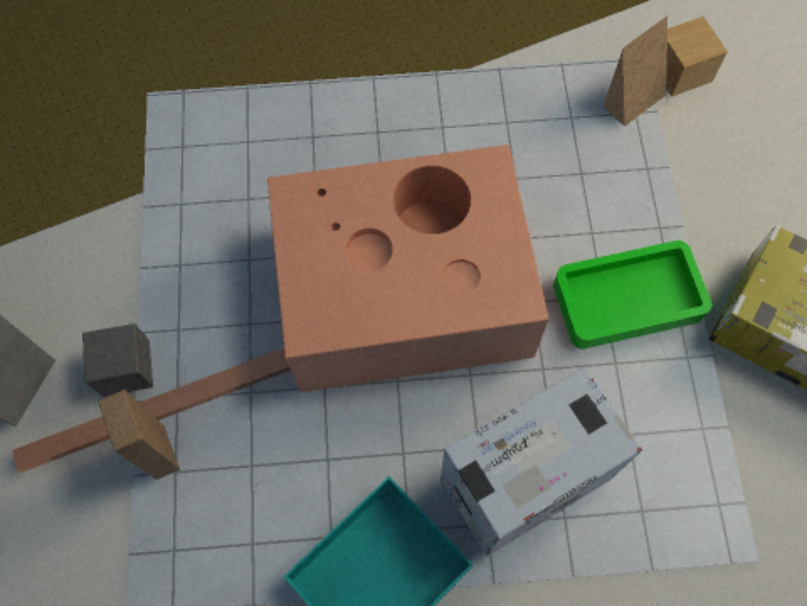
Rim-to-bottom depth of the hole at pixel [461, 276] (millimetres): 4
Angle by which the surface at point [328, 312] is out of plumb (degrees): 90
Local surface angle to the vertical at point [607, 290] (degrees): 90
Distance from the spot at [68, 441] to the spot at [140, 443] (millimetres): 112
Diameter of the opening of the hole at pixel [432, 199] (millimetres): 55
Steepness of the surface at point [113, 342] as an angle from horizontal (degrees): 0
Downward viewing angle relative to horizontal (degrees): 68
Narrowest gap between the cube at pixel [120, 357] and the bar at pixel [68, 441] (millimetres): 10
